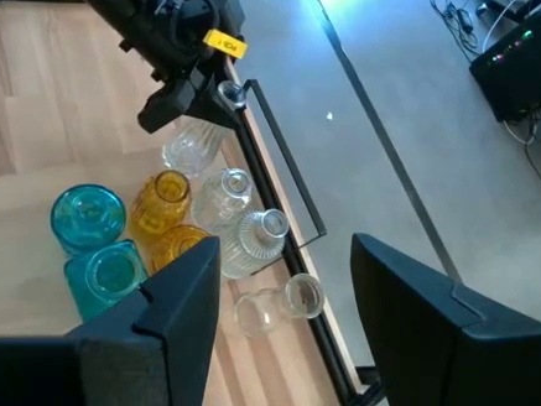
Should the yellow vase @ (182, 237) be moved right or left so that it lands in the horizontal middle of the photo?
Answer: Right.
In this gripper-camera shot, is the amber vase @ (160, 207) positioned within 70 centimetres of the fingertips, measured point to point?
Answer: Yep.
